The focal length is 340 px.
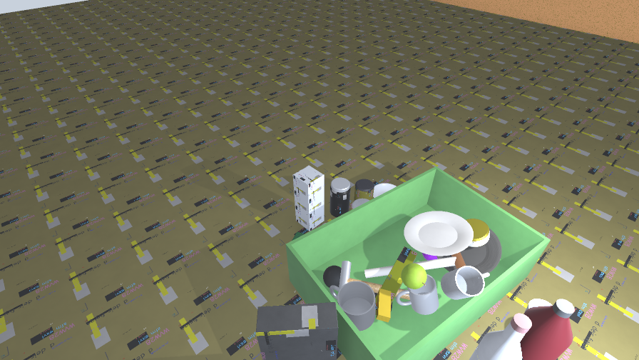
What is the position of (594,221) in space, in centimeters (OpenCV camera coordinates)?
(97.1, 14.7, 121.8)

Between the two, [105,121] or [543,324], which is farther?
[105,121]

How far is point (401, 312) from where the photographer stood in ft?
3.143

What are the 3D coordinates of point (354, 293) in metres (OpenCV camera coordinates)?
(0.090, 0.296, 0.901)

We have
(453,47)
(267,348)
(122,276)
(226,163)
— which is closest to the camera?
(267,348)

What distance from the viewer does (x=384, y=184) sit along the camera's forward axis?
53.02 inches

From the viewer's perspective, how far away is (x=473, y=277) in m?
0.867

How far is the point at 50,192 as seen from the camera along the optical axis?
135.6 centimetres

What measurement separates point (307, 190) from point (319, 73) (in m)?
1.348

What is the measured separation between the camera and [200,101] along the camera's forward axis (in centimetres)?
193.2

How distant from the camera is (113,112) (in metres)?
1.845

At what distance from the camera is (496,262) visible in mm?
962

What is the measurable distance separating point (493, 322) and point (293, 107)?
53.75 inches

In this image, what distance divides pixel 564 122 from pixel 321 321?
5.565 feet

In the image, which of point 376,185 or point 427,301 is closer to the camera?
point 427,301

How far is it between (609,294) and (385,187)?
2.437 feet

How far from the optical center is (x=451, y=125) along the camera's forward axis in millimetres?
1722

